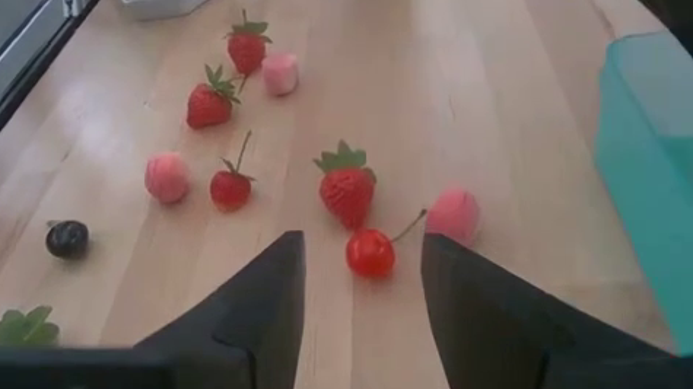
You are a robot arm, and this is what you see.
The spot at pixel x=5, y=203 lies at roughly 35 cm from the camera.
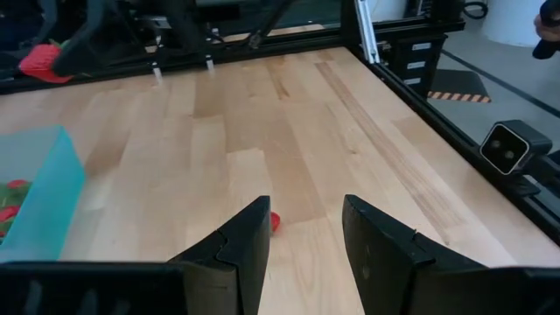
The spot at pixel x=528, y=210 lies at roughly 27 cm from the camera.
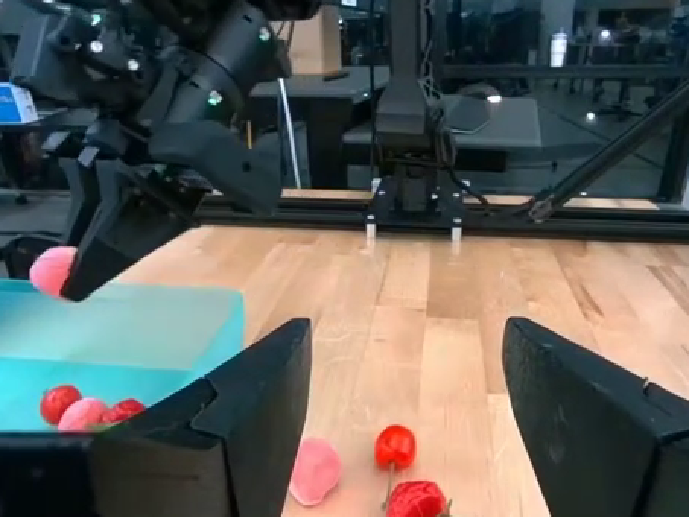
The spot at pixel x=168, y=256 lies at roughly 58 cm from the camera.
